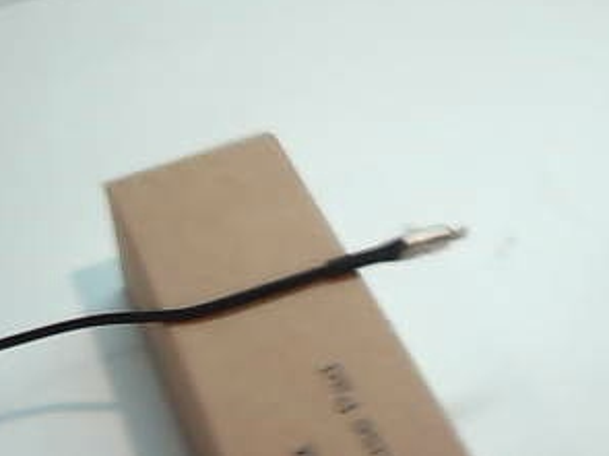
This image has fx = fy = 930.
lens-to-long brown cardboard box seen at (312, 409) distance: 28 centimetres
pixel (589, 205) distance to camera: 43 centimetres
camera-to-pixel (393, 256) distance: 32 centimetres
